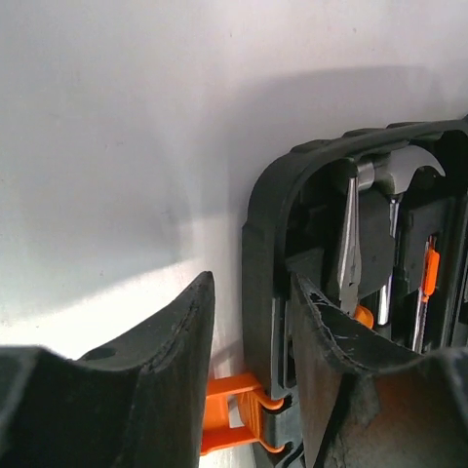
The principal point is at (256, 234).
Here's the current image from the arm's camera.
**hey, could you tell me where the orange latch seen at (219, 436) is compared to the gripper's fingertips? i'd like x, y, z in inches, with the camera's axes being x right, y down, z forward.**
(-0.6, 3.2, 1.5)

